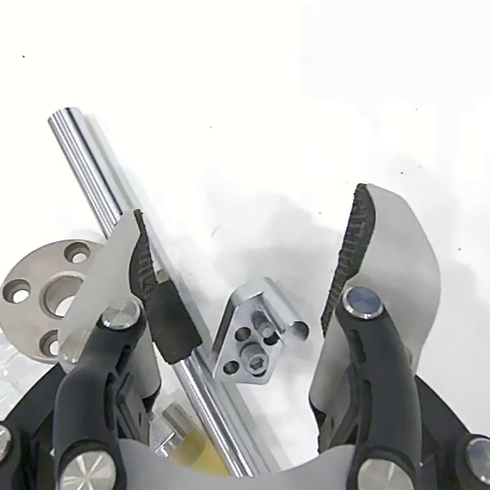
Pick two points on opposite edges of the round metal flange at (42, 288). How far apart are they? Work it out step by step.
Physical span ≈ 4.8 cm
Endpoints: (17, 349), (62, 241)
Apparent span = √((62 - 17)² + (349 - 241)²) = 117 px
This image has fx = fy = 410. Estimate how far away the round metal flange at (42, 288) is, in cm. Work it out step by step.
Distance from the camera = focal length × physical span / apparent span = 410 × 4.8 / 117 = 16.8 cm
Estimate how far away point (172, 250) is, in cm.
18.2
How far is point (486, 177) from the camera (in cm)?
12.9
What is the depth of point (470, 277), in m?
0.134
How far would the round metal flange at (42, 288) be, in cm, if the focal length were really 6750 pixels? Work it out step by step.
Distance from the camera = focal length × physical span / apparent span = 6750 × 4.8 / 117 = 276.9 cm
